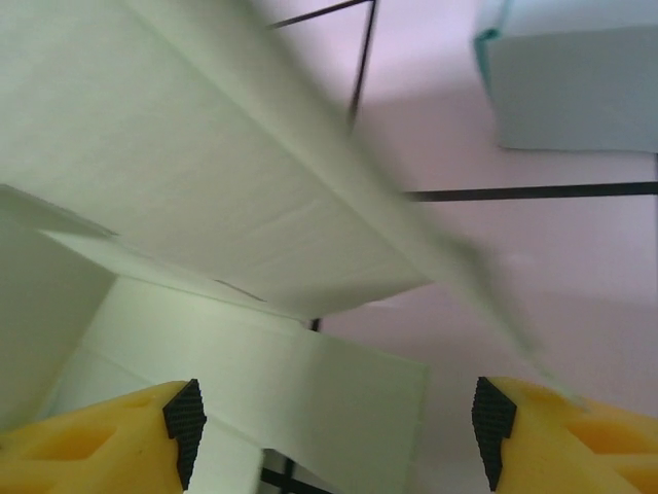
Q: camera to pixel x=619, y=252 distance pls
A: 10.7 cm
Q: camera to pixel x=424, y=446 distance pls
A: 11.6 cm
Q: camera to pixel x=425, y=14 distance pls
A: 16.4 cm
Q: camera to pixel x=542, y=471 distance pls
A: 6.5 cm
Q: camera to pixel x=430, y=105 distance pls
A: 15.0 cm
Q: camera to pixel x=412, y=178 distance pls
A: 14.4 cm
